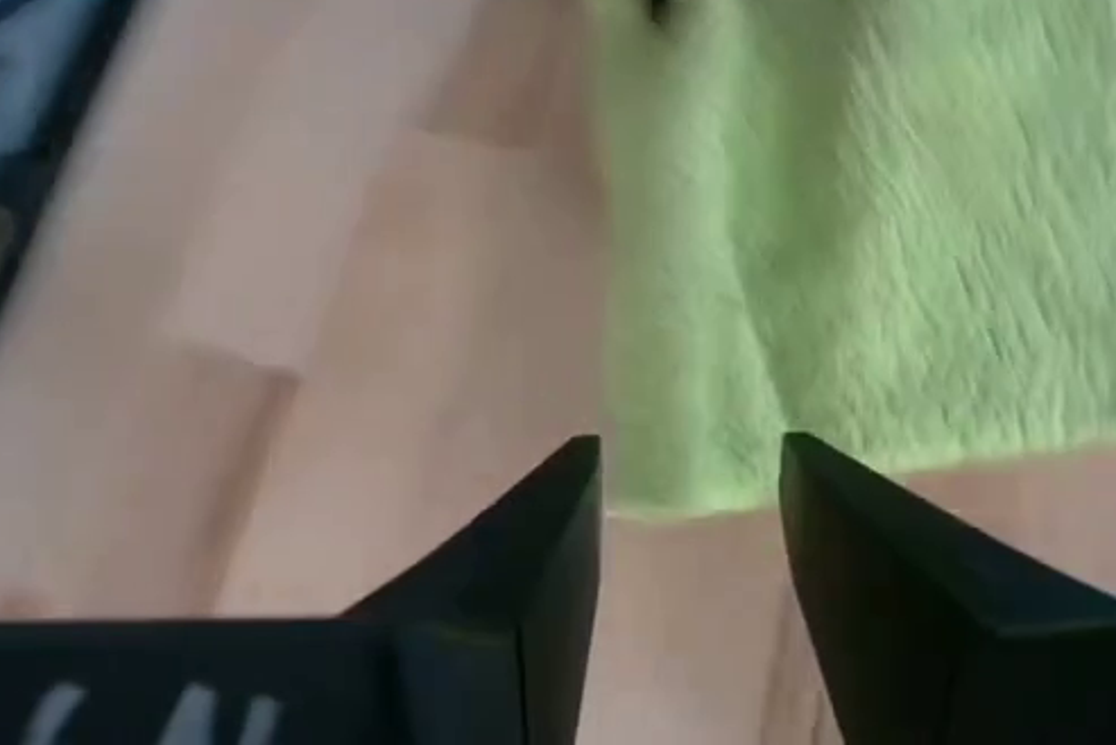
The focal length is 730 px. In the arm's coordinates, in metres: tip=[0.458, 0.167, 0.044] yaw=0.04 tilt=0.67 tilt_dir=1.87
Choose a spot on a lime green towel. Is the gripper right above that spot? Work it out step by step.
Lime green towel: pixel (969, 136)
Where the gripper would land: (712, 493)
Error right in the image ~ 0.060 m
Error up in the image ~ 0.077 m
Image right, in the arm's axes = (cos(yaw), sin(yaw)) = (cos(0.04), sin(0.04)) = (0.999, 0.040)
Image up, in the arm's axes = (-sin(yaw), cos(yaw)) = (-0.040, 0.999)
Move = error right * image right + error up * image up = 0.060 * (0.999, 0.040) + 0.077 * (-0.040, 0.999) = (0.057, 0.079) m
New position = tip + move = (0.458, 0.167) + (0.057, 0.079) = (0.515, 0.246) m
Distance to move = sqrt(0.057**2 + 0.079**2) = 0.097 m
Lined up (within 0.02 m)? 0.097 >= 0.02, so no
